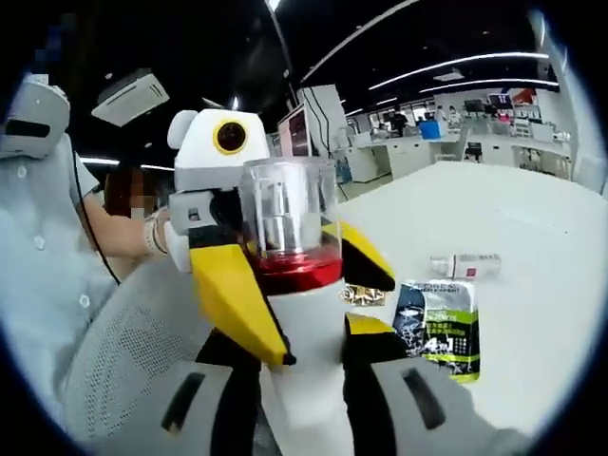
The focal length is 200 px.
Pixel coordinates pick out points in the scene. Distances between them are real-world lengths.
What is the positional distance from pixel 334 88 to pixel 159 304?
517.8 centimetres

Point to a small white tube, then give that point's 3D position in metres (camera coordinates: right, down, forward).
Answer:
(463, 263), at (0.232, 0.051, 0.216)

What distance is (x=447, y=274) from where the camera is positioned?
235 mm

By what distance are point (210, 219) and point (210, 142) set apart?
2.16 inches

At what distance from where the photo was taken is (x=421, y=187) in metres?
0.596

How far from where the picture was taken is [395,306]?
0.230m

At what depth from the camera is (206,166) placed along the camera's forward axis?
0.405 ft

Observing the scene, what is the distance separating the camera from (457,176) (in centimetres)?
58.7

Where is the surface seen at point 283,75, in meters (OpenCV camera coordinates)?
(-0.047, -0.404, 0.417)

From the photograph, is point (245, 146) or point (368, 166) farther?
point (368, 166)

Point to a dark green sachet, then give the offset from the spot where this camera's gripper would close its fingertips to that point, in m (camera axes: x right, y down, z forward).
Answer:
[437, 328], offset (0.144, 0.059, 0.040)

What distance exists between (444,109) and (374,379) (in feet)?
19.199

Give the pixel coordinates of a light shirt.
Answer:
[38, 248]

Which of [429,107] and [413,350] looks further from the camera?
[429,107]

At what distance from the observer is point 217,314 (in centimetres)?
6.2

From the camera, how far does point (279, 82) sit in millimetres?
462

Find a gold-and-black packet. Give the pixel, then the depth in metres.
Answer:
(361, 294), 0.272 metres

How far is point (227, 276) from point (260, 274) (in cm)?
1.2

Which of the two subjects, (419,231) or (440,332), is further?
(419,231)

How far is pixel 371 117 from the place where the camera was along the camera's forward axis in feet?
15.045

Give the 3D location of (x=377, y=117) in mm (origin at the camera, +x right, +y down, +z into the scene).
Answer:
(2048, -2978, 4526)
